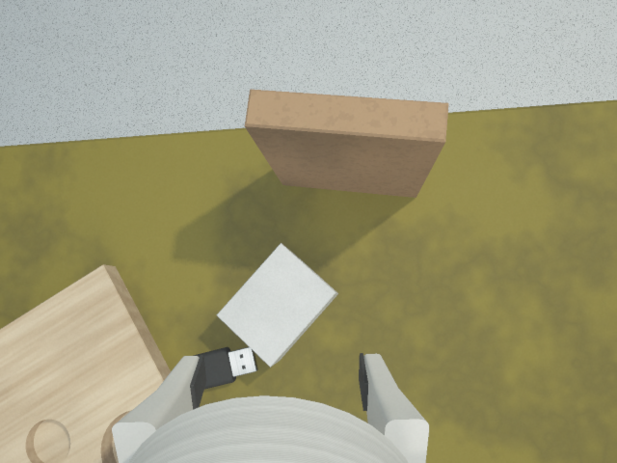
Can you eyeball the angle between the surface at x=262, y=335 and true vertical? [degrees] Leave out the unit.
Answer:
90
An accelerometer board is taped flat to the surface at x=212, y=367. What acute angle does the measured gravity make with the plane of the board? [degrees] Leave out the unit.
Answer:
90
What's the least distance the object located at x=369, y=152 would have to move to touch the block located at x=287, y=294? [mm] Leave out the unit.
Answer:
33
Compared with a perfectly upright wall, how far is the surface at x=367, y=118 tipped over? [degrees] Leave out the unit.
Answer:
90
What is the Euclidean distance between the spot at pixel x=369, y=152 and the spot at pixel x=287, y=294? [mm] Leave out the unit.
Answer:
76
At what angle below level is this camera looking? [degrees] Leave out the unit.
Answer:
80
